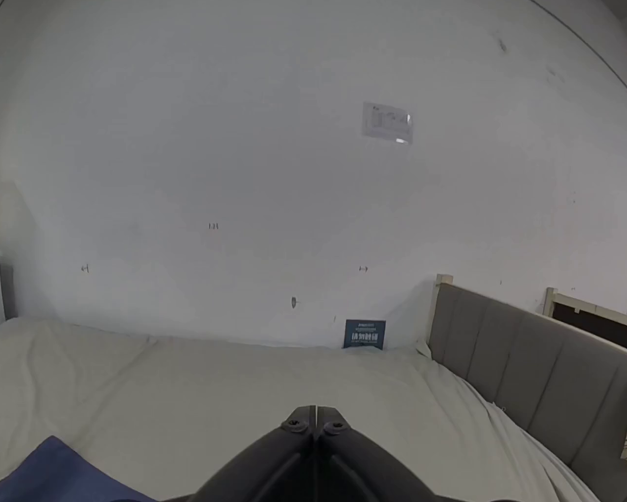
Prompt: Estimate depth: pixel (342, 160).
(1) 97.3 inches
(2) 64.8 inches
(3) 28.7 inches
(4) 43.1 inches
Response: (4)

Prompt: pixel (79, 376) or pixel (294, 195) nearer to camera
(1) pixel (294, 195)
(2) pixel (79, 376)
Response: (2)

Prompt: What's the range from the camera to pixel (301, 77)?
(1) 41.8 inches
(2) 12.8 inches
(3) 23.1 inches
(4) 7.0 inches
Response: (1)

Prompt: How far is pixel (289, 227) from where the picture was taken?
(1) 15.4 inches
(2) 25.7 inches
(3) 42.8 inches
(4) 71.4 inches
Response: (3)

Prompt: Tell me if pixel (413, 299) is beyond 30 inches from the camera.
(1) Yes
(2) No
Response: (1)

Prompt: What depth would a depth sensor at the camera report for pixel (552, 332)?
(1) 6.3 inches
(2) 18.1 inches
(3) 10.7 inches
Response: (2)

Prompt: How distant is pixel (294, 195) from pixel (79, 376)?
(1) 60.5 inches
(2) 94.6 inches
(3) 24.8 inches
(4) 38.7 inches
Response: (4)

